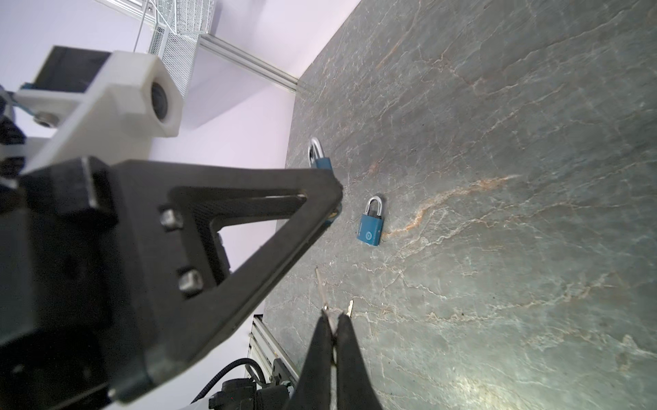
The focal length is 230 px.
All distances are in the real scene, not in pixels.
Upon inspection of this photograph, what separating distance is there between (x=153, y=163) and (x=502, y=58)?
28.8cm

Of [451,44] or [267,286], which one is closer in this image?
[267,286]

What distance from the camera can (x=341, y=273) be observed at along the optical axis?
1.221 feet

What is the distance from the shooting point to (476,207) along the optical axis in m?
0.21

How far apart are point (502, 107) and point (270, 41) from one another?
665mm

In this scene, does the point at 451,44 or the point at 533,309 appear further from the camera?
the point at 451,44

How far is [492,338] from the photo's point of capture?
0.613 ft

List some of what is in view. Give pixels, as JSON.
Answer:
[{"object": "key", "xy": [350, 308]}]

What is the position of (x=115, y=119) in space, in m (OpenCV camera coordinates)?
(-0.101, -0.034, 0.107)

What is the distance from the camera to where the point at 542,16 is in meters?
0.20

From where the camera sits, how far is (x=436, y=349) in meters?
0.22

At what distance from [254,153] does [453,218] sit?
631 mm

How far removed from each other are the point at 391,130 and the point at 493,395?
0.29 m

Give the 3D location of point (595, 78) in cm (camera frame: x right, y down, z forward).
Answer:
(18.7, -7.9, 16.3)

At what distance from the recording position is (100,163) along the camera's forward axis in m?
0.07

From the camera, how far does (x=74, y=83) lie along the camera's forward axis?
4.00 inches

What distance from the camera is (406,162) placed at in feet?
0.98

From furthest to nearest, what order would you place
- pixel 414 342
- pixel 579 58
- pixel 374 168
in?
1. pixel 374 168
2. pixel 414 342
3. pixel 579 58
